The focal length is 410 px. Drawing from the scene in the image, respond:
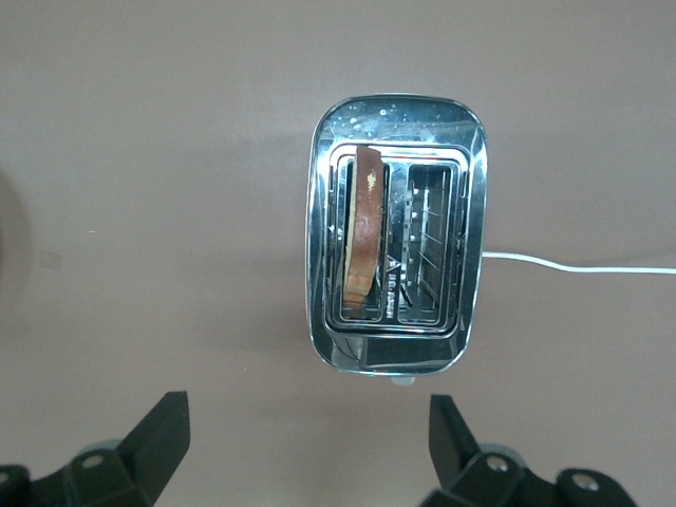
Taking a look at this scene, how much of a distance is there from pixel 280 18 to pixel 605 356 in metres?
0.62

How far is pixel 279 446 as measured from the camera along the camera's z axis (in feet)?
1.95

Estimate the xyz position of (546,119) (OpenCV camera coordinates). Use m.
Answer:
(0.260, -0.171, 0.513)

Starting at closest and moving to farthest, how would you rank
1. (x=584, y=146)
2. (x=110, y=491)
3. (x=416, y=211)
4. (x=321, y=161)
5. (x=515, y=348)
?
(x=110, y=491), (x=321, y=161), (x=416, y=211), (x=584, y=146), (x=515, y=348)

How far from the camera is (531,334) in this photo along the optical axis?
558 mm

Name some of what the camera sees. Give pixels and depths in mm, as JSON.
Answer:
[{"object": "toaster", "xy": [396, 350], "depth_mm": 372}, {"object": "bread", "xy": [362, 231], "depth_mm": 281}]

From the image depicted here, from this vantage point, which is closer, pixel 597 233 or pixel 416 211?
pixel 416 211

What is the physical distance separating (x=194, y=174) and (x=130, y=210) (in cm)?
10.1

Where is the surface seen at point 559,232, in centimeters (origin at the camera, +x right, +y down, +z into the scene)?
(28.8, -2.9, 53.5)

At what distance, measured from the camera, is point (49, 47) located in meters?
0.51

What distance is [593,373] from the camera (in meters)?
0.56

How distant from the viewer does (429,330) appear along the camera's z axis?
0.37 meters

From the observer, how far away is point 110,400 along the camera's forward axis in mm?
588

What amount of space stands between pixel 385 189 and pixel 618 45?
39.1 centimetres

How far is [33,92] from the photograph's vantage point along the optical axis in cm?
52.1

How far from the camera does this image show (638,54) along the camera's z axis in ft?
1.63

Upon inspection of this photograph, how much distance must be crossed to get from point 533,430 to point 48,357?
704mm

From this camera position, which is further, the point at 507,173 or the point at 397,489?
the point at 397,489
